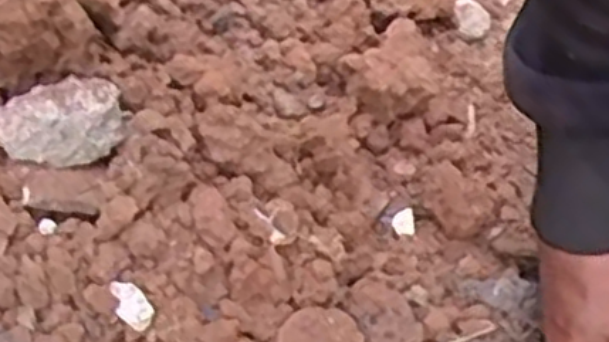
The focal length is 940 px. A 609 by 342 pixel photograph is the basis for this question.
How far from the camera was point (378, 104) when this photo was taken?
629 millimetres

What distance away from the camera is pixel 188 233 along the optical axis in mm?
455

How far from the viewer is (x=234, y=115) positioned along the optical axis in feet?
1.64

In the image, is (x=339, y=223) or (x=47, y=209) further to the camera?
(x=339, y=223)

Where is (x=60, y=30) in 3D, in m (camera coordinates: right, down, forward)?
(-0.116, -0.067, 0.443)

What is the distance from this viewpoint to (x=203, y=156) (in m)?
0.49

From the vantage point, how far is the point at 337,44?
2.196 ft

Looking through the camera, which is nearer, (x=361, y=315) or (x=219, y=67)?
(x=361, y=315)

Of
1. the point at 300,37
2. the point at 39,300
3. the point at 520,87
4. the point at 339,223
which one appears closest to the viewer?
the point at 39,300

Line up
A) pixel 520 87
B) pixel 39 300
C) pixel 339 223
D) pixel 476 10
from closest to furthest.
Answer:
pixel 39 300 < pixel 520 87 < pixel 339 223 < pixel 476 10

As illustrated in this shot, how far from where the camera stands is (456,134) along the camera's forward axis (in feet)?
2.12

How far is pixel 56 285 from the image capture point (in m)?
0.41

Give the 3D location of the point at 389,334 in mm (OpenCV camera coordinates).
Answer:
(44, 85, 487)

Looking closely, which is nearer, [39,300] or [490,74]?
[39,300]

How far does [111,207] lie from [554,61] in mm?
217

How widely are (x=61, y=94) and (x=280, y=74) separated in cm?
20.7

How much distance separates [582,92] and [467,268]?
16.2cm

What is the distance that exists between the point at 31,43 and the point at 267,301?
16.6 cm

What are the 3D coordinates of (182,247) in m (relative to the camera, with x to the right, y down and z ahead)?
(-0.059, 0.037, 0.451)

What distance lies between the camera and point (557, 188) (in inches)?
17.95

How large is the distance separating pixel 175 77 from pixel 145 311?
0.521 feet

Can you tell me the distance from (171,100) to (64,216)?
0.324 ft

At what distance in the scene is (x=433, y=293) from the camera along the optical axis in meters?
0.54
